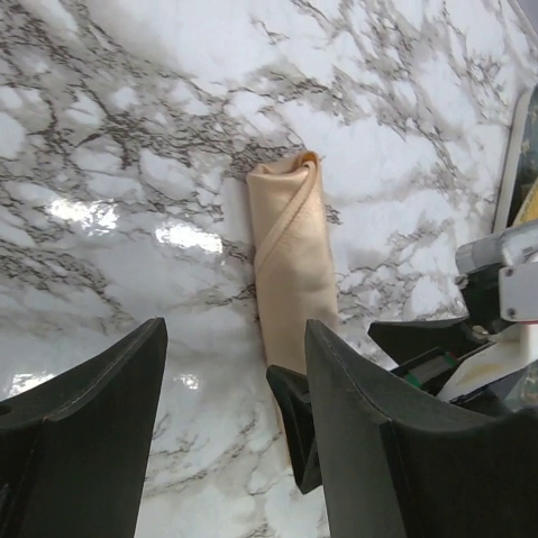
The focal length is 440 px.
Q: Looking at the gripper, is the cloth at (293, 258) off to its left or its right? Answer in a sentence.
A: Aligning the TCP with the cloth at (293, 258) requires a shift to the right.
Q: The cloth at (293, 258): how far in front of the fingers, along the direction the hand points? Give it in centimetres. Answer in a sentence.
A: In the pointing direction, the distance still to close between the jaws and the cloth at (293, 258) is 11.2 centimeters.
